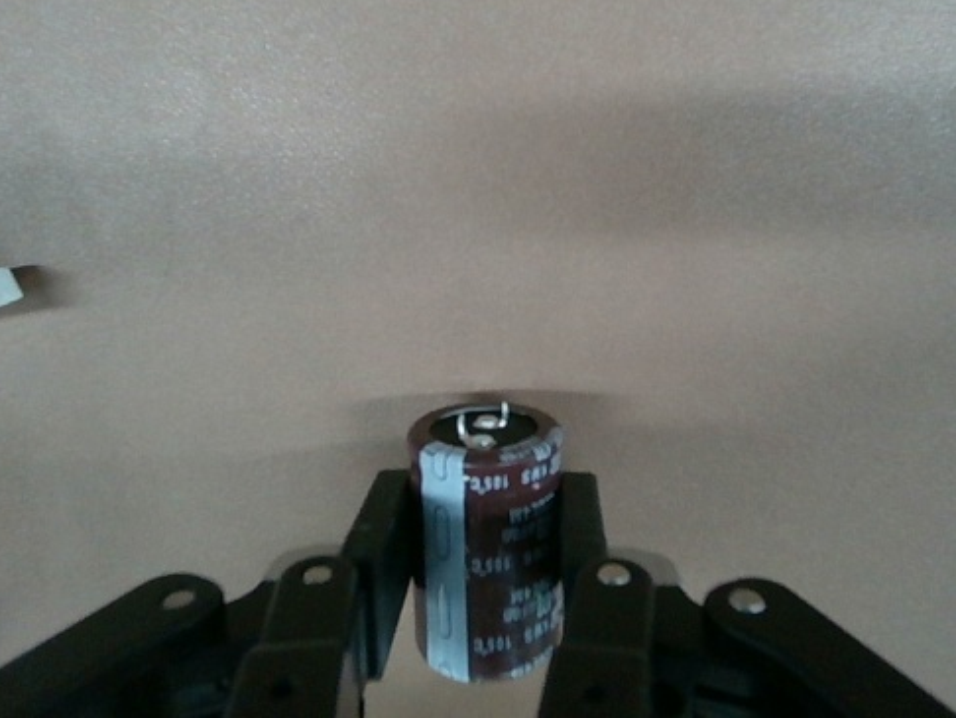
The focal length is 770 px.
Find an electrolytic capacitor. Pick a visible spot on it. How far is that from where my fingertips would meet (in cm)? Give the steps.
Where the fingertips would meet: at (483, 542), depth ≈ 16.4 cm
Electrolytic capacitor: at (484, 532), depth ≈ 14.4 cm
Ahead = object depth - fingertip depth = 14.4 - 16.4 = -2.0 cm
Right of the fingertips ≈ 0.2 cm
Down from the fingertips ≈ -1.0 cm
Distance = √(ahead² + right² + down²) = √((-2.0)² + 0.2² + (-1.0)²) = 2.2 cm
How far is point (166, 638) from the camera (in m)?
0.10
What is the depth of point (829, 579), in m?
0.18
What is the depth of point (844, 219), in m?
0.17
